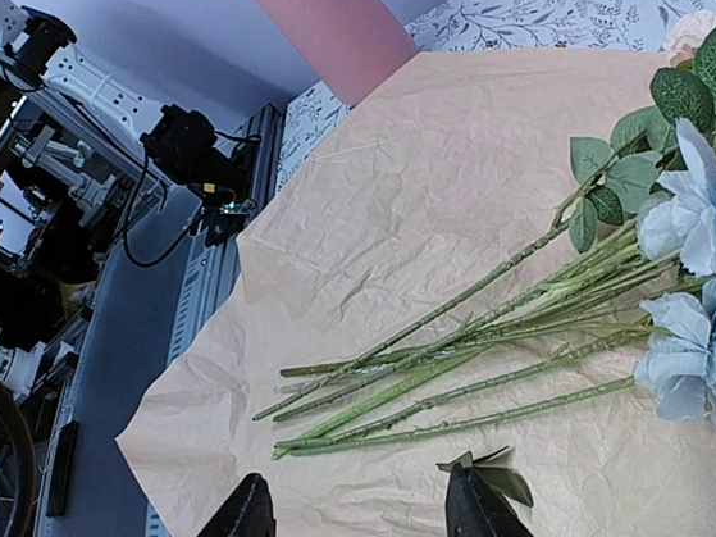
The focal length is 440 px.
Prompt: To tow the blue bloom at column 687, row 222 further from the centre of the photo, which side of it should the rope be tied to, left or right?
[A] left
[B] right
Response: B

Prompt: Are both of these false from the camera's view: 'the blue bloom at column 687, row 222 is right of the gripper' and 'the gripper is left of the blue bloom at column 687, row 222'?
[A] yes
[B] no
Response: B

